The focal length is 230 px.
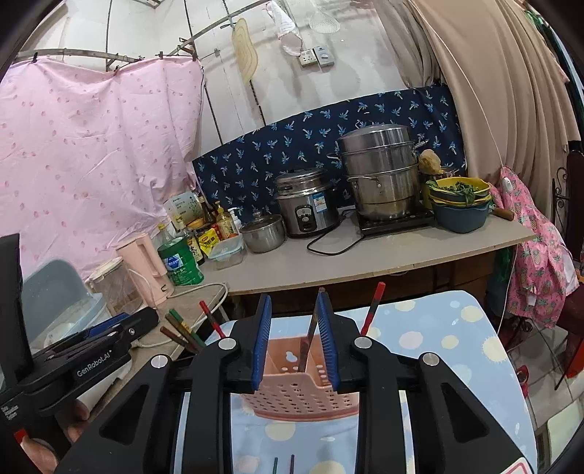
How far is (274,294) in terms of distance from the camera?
76.9 cm

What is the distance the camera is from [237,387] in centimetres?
6.5

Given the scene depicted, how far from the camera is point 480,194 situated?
0.495 metres

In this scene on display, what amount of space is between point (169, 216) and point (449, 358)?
1.223 meters

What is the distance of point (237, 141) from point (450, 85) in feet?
3.599

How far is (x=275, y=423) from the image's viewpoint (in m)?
0.286

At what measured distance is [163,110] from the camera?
84.9cm

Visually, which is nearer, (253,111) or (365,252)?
(365,252)

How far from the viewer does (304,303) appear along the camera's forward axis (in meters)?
0.793

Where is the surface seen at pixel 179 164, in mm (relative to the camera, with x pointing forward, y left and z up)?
(1030, 600, 422)

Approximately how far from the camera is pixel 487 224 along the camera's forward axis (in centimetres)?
57.2

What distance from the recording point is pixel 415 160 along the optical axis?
661 mm

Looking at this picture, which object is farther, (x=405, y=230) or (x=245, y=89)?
(x=245, y=89)

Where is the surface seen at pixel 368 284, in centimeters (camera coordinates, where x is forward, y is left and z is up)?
(68.1, -23.6, -12.5)

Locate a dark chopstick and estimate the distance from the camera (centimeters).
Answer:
[310,335], 27.1 centimeters

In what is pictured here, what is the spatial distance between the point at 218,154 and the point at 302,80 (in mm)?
605

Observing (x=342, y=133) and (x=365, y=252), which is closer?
(x=365, y=252)

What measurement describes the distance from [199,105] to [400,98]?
109.8 centimetres
